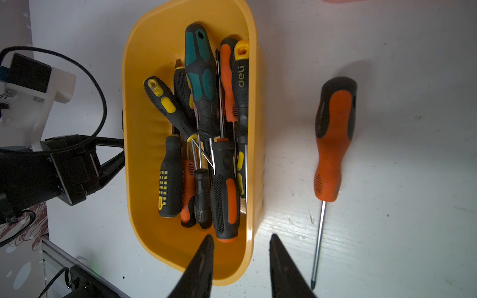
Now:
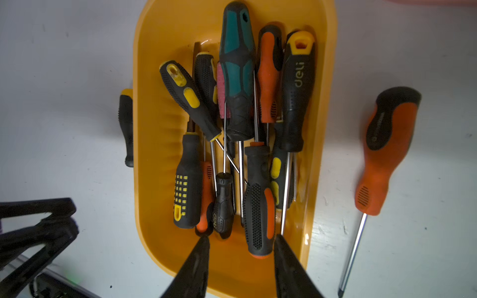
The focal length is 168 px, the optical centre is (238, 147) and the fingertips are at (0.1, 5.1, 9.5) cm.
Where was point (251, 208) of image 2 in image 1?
[214, 195]
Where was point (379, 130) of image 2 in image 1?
[322, 119]
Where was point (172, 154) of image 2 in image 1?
[160, 155]
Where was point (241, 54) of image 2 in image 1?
[199, 64]
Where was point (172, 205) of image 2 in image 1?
[157, 198]
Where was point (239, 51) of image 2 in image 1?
[196, 62]
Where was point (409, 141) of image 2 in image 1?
[350, 127]
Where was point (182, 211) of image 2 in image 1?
[163, 201]
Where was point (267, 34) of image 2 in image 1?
[224, 46]
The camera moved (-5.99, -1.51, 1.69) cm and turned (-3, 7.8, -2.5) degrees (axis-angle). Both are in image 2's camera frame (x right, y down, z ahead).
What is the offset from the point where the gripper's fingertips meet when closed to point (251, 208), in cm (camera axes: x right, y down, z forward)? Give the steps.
In image 1: (214, 195)
Lens distortion: small
Corrected for the turn = (214, 195) rotated by (3, -7.8, 2.5) degrees = (189, 185)
Parallax in x = 189 - 251 = -62 px
Pixels from centre = 189 - 238 = -49 px
Depth = (focal length × move right - pixels from centre × move ahead) / parallax = (168 × (-5.99) - (-49) × 1.69) / (-62) = (-1006.32 - (-82.81)) / (-62) = -923.51 / (-62) = 14.9 cm
Right of the camera ≈ 1.2 cm
Down from the camera ≈ 5.0 cm
From the fingertips = (right, down, depth) - fingertips = (1.2, 5.0, 14.9) - (0.1, 5.1, 9.5) = (1.1, -0.1, 5.4) cm
Is that point where the fingertips would close? no
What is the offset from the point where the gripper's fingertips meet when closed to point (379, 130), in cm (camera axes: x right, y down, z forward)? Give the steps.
In image 1: (322, 119)
Lens distortion: small
Corrected for the turn = (322, 119) rotated by (3, -7.8, 2.5) degrees = (297, 115)
Parallax in x = 297 - 379 = -82 px
Pixels from centre = 297 - 238 = 59 px
Depth = (focal length × move right - pixels from centre × move ahead) / parallax = (168 × (-5.99) - 59 × 1.69) / (-82) = (-1006.32 - 99.71) / (-82) = -1106.03 / (-82) = 13.5 cm
Right of the camera = (x - centre x) × depth / focal length = (379 - 238) × 13.5 / 168 = 11.3 cm
Down from the camera = (y - centre y) × depth / focal length = (130 - 147) × 13.5 / 168 = -1.4 cm
From the fingertips = (right, down, depth) - fingertips = (11.3, -1.4, 13.5) - (0.1, 5.1, 9.5) = (11.2, -6.5, 4.0) cm
Is that point where the fingertips would close? no
